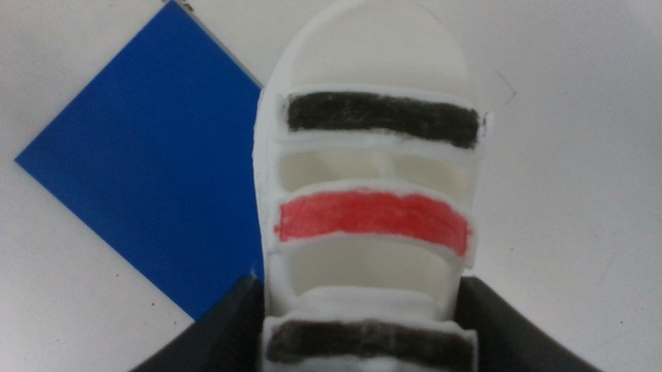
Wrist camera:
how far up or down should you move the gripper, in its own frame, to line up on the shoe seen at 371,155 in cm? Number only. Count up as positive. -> +4.6
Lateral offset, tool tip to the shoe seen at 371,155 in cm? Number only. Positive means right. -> +0.2
